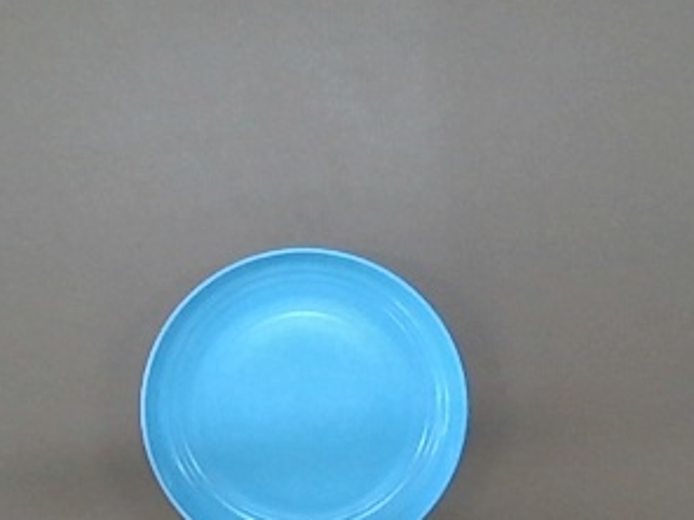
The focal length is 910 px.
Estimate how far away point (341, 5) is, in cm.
54.2
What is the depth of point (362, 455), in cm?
57.2
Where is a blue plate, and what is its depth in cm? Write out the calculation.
Pixel: (303, 408)
Edges: (139, 409), (467, 409)
Apparent span = 467 - 139 = 328 px
Real span ~ 19.8 cm
Distance = focal length * real span / apparent span = 910 * 19.8 / 328 = 54.9 cm
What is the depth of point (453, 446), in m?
0.553
